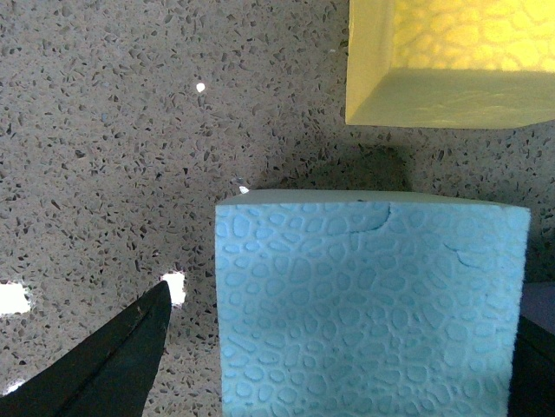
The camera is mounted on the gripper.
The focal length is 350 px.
What distance separates the surface at [188, 343] from the camera? Report lengths in inches. Approximately 5.2 in.
The surface at [224, 259]: more than 1 in from the lens or not? Yes.
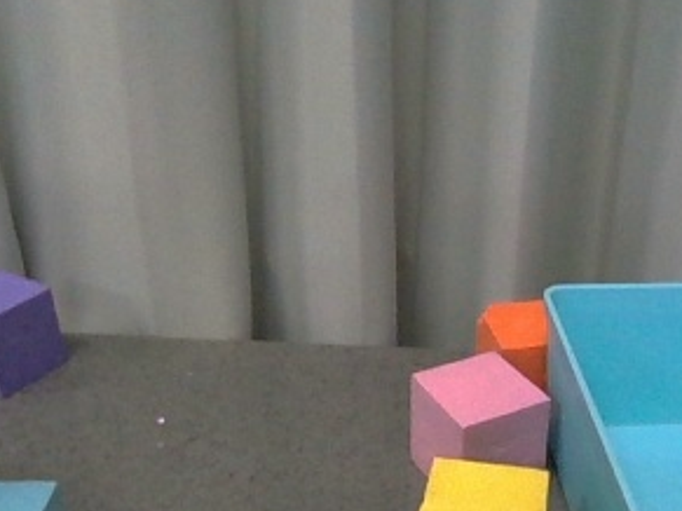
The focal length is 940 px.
What distance separates the surface at [399, 446] from the camera? Report lengths in inches. Approximately 23.0 in.
The surface at [483, 399]: more than 10 in from the lens or not? Yes.
